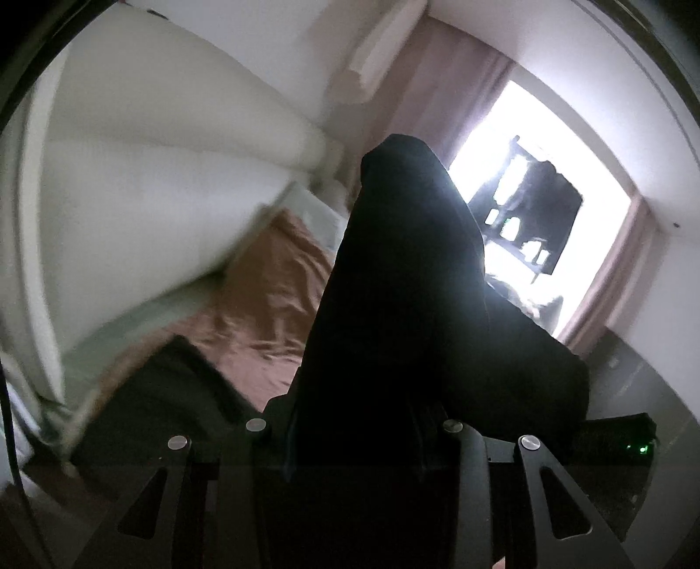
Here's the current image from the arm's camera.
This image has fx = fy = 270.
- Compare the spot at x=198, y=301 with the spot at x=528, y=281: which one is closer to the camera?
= spot at x=198, y=301
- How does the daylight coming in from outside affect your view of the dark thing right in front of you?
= It's backlit, nearly a silhouette
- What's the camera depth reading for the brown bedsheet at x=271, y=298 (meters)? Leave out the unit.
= 0.74
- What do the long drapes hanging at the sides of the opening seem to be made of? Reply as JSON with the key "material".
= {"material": "fabric"}
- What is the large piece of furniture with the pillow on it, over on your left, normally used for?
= Sleeping or resting
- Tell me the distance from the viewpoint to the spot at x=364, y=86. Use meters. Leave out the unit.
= 1.02
